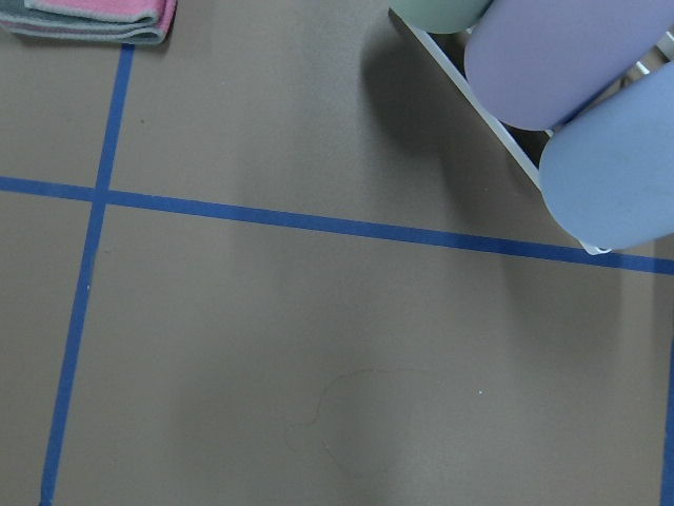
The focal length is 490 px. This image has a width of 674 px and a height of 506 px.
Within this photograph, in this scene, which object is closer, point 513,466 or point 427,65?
point 513,466

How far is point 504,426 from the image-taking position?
1.041ft

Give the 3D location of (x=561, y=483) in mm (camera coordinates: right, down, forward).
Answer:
(145, 150, 313)

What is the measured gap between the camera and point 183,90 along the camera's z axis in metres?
0.345

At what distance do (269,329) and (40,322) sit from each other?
16.0 cm

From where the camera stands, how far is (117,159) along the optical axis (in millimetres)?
343

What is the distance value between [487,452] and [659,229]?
6.96 inches

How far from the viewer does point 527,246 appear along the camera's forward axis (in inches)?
12.84

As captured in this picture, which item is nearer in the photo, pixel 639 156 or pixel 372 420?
pixel 639 156

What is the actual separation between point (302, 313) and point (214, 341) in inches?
2.48

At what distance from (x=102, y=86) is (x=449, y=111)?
0.810 ft

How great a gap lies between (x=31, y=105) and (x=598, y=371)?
434mm

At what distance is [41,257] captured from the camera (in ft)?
1.115

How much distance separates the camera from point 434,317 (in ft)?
1.066

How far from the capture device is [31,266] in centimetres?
34.0

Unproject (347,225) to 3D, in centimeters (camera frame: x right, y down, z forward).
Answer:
(0.7, -1.8, 33.2)

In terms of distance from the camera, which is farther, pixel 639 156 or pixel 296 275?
pixel 296 275

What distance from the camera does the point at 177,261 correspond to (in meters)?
0.336

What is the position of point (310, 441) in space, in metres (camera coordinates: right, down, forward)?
(-0.018, 0.126, 0.322)

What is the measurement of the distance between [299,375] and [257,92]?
0.199m

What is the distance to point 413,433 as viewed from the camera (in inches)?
12.57
